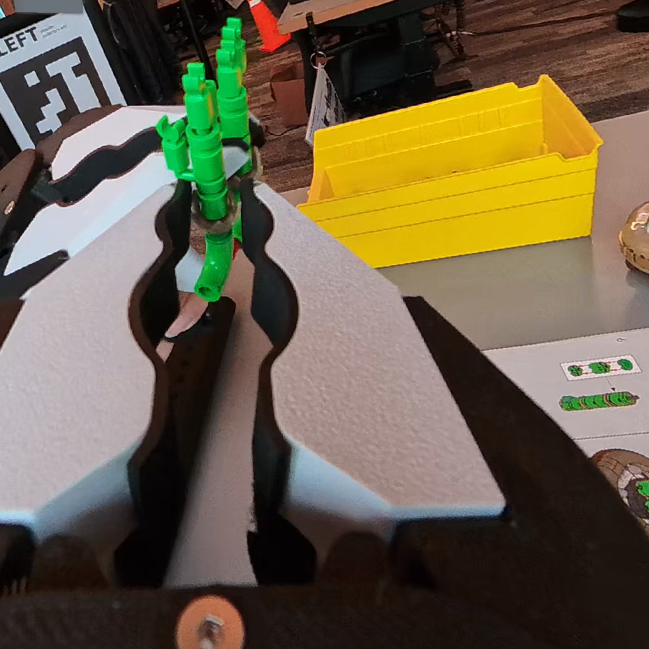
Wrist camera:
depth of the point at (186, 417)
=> 504 mm
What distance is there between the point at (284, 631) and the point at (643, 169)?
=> 742 mm
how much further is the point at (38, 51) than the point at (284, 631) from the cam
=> 733 mm
